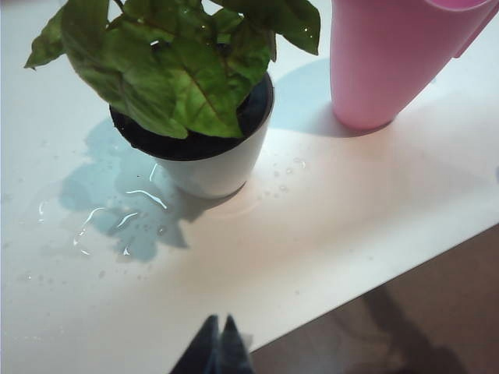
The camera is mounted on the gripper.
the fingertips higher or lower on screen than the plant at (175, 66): lower
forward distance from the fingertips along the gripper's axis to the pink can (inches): 10.1
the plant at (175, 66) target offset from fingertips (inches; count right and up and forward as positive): (-1.4, +1.7, +5.3)
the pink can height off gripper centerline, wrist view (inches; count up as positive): +1.6
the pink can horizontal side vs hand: right
